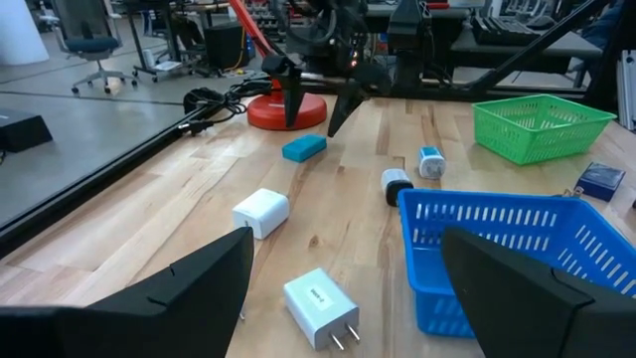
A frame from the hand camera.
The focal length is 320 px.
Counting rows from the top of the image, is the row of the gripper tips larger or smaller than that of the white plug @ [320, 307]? smaller
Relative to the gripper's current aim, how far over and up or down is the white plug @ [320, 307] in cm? left by 1.1; down by 9.8
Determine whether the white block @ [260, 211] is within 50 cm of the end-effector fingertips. yes
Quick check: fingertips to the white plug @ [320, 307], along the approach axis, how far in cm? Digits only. 7.8
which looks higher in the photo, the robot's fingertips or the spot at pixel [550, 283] the robot's fingertips
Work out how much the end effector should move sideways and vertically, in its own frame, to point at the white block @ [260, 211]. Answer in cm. left by 6.8; down by 7.5
